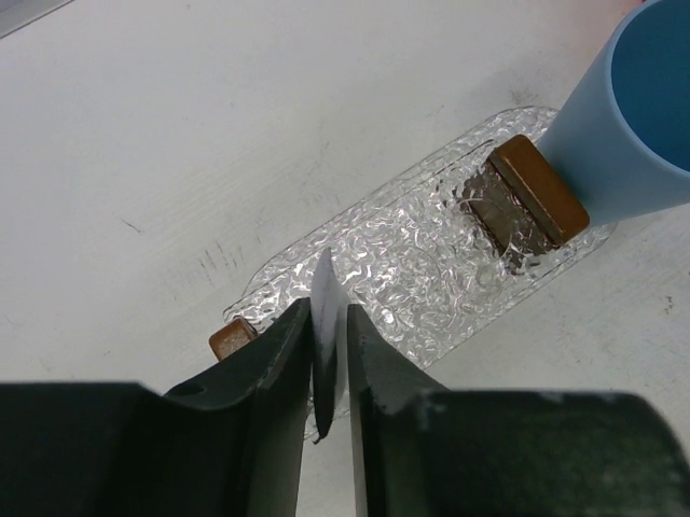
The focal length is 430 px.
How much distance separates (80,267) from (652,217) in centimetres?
39.9

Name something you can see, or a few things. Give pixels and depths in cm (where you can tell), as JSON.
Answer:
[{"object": "thin white-grey toothpaste tube", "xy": [326, 282], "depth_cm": 13.5}, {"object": "clear bumpy tray", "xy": [410, 248]}, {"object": "brown block", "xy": [537, 199], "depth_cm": 20.8}]

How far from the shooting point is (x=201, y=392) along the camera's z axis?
7.2cm

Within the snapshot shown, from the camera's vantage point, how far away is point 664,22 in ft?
0.604

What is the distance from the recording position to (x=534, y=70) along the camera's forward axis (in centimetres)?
31.2

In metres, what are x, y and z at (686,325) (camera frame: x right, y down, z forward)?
(0.228, 0.041, 0.277)

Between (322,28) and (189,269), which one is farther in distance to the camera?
(322,28)

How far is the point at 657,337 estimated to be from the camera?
276mm

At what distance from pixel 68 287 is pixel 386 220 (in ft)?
0.739

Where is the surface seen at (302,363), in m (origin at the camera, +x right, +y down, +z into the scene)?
(-0.010, 0.025, 0.105)

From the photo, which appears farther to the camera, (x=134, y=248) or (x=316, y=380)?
(x=134, y=248)

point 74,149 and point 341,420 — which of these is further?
point 74,149

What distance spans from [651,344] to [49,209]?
16.67 inches

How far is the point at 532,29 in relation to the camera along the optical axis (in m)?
0.318

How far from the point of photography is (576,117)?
0.192 meters

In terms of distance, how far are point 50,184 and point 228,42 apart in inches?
6.60

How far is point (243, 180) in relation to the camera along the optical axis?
30.1 cm

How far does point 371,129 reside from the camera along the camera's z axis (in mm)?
306
